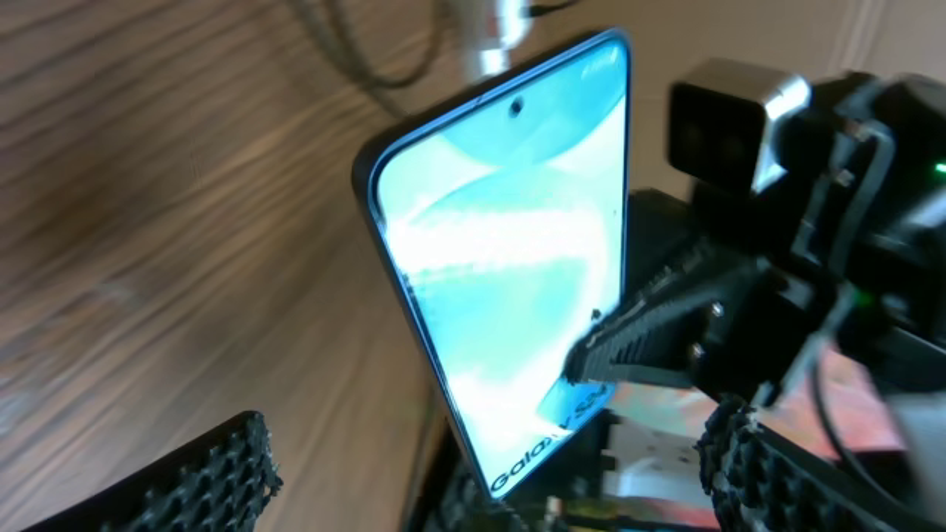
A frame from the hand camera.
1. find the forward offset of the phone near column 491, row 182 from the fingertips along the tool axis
0.033 meters
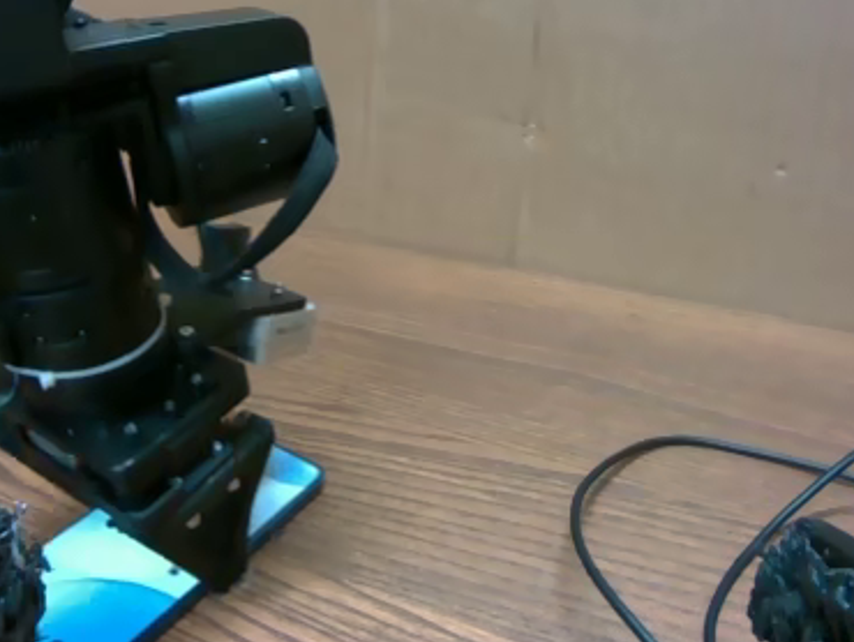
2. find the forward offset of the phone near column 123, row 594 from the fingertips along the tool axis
0.152 meters
